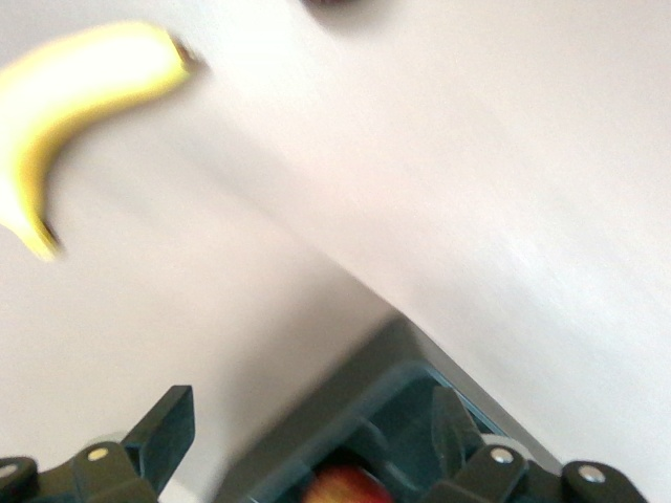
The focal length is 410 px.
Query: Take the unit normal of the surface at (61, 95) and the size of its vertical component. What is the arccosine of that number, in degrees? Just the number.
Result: 6
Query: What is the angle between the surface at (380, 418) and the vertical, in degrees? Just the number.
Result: 88
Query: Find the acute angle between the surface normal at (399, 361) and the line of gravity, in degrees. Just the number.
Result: 84
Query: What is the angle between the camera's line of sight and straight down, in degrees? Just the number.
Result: 13
